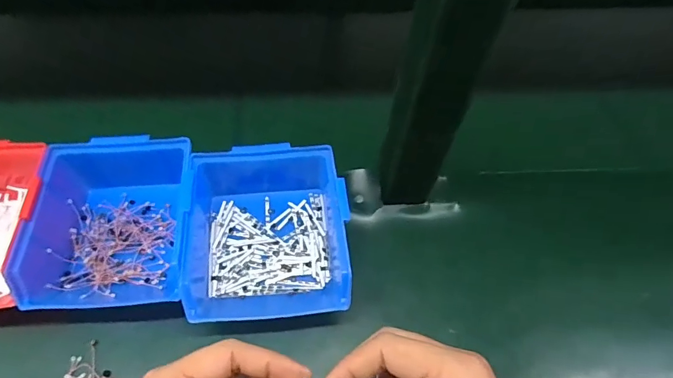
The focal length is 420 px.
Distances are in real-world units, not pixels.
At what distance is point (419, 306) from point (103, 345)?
0.258 m

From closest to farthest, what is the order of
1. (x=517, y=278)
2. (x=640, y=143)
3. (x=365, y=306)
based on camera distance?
(x=365, y=306), (x=517, y=278), (x=640, y=143)

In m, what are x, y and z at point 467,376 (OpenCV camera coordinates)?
(0.063, 0.091, 0.206)

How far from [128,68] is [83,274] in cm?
49.9

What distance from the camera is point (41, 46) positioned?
24.88 inches

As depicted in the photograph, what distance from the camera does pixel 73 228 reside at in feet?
1.160

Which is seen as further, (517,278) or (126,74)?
(126,74)

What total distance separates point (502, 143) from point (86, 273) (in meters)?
0.402

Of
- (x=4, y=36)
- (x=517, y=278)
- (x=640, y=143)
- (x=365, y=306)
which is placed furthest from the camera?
(x=4, y=36)

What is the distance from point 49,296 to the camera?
0.312 metres

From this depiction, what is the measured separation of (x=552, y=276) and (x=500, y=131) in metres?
0.146

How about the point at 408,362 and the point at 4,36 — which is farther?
the point at 4,36

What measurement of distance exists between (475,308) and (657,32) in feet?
2.403

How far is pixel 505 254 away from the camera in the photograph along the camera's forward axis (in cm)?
40.1

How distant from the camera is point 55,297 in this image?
12.33 inches

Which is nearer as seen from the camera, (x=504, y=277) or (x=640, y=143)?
(x=504, y=277)

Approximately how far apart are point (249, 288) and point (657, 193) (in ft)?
1.296

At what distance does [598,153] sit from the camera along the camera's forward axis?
0.451 metres

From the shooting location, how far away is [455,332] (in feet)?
1.138

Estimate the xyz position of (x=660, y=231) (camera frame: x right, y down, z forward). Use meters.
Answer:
(0.297, 0.040, 0.404)

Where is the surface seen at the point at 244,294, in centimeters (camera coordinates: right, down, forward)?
(-7.8, 8.9, 34.5)

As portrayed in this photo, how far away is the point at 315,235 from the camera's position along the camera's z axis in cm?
37.6

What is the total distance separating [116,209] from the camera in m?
0.372
